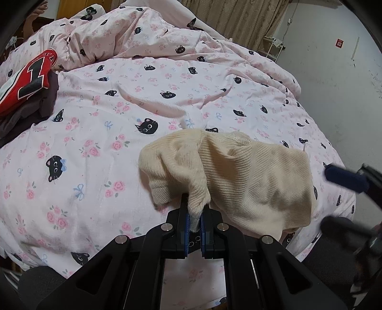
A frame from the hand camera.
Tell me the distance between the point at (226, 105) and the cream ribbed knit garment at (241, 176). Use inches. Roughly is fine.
9in

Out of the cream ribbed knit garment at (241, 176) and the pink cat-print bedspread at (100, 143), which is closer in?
the cream ribbed knit garment

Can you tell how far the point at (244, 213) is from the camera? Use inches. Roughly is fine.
5in

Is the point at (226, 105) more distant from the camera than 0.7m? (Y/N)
N

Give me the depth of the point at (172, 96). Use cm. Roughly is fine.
28cm

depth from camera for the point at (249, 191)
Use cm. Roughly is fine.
12cm

